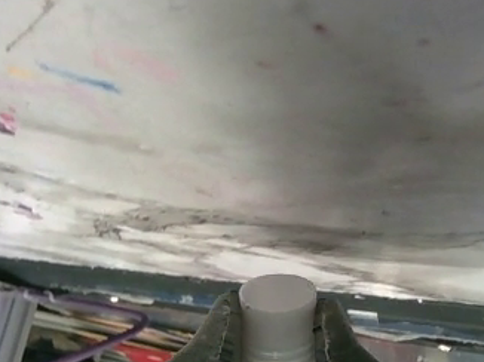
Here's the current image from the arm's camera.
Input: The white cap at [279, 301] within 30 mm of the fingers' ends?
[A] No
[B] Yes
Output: B
